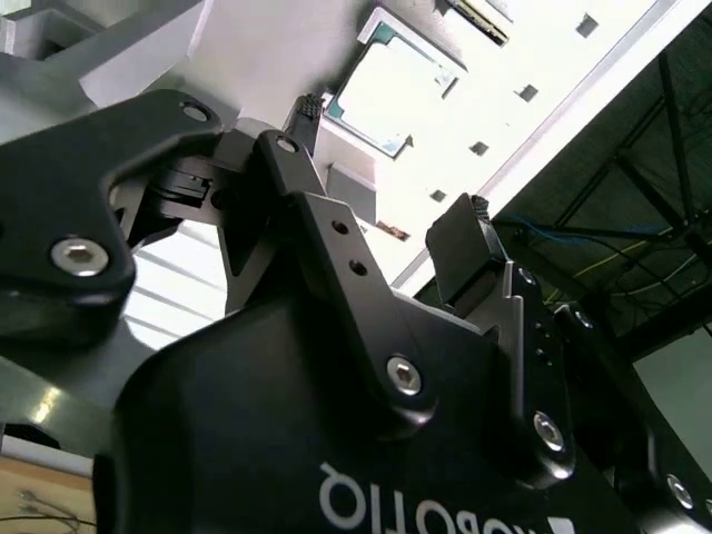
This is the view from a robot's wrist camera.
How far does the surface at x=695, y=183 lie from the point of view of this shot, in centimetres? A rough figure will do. 119cm, roughly.
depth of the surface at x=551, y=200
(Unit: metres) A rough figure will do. 1.21m.
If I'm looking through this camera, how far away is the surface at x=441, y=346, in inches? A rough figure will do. Its depth is about 4in.
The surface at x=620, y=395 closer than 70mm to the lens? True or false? false
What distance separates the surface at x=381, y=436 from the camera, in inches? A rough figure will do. Close to 3in.
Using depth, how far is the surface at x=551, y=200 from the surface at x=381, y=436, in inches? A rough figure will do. The distance is about 50in.
